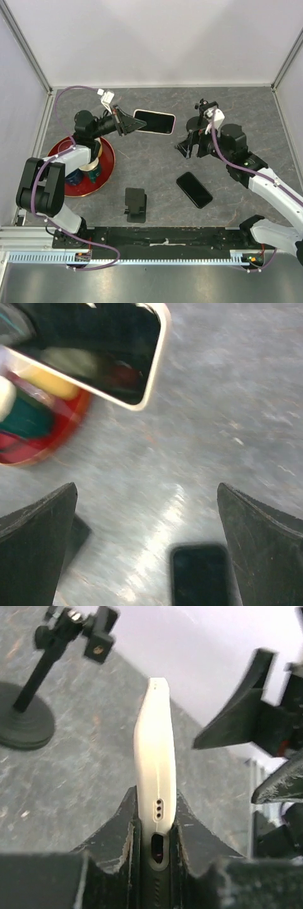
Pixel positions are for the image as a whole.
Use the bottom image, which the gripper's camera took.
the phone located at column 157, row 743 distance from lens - 0.103 m
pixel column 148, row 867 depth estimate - 0.100 m
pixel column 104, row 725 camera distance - 0.561 m
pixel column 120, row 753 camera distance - 0.542 m
